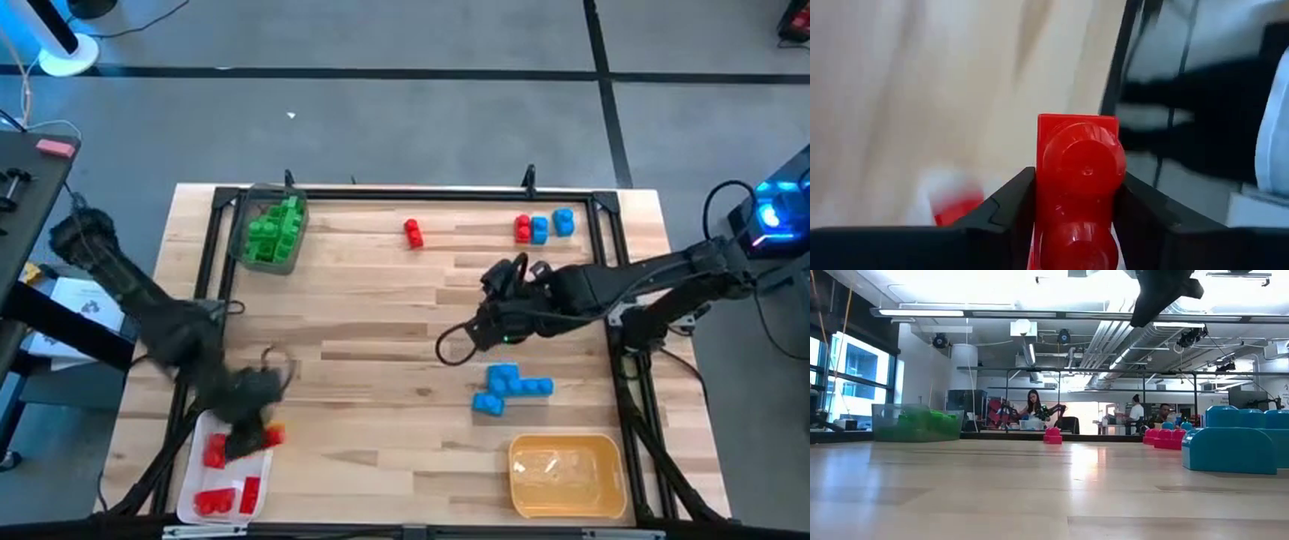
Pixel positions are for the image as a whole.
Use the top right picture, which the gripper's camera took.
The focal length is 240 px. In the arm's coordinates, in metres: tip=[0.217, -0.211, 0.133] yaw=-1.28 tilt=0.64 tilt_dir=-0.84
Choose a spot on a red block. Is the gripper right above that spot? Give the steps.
Red block: pixel (1077, 184)
Going straight down, the gripper lands at: (977, 145)
Gap right in the image ≈ -0.017 m (measured parallel to the ground, though from here the point appears right of the landing spot)
Gap up in the image ≈ 0.006 m (measured parallel to the ground, though from here the point appears below the landing spot)
Image right, in the arm's axes = (cos(yaw), sin(yaw)) = (cos(-1.28), sin(-1.28)) = (0.287, -0.958)
Image up, in the arm's axes = (-sin(yaw), cos(yaw)) = (0.958, 0.287)
Move = gap right * image right + gap up * image up = -0.017 * (0.287, -0.958) + 0.006 * (0.958, 0.287) = (0.001, 0.018) m
Goal = tip + move = (0.217, -0.211) + (0.001, 0.018) = (0.218, -0.193) m
Distance to move = sqrt(0.001^2 + 0.018^2) = 0.018 m
Lined up (within 0.02 m)? 0.018 < 0.02, so yes
